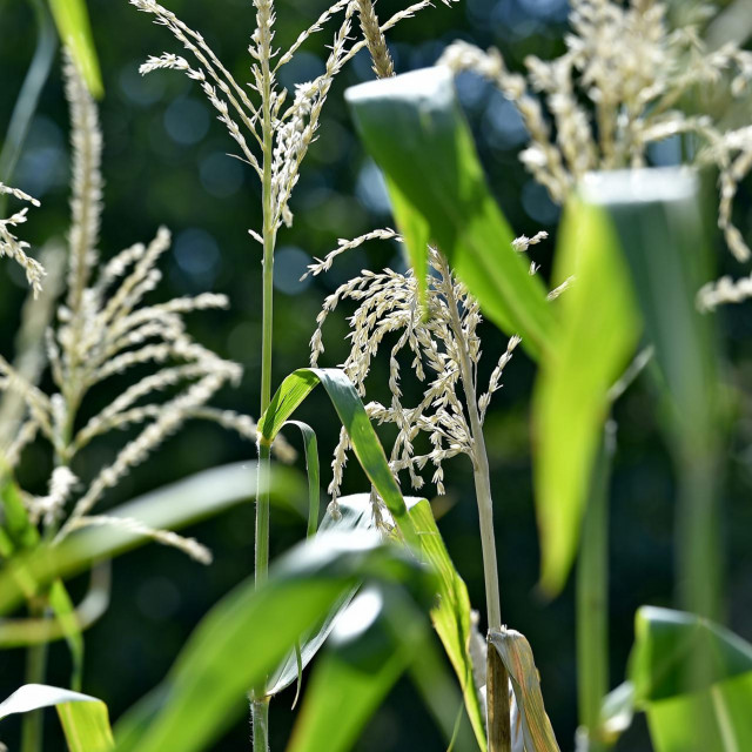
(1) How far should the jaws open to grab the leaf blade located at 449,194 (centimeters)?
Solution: 6.7 centimetres
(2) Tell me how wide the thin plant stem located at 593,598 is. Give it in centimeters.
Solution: 2.1 centimetres
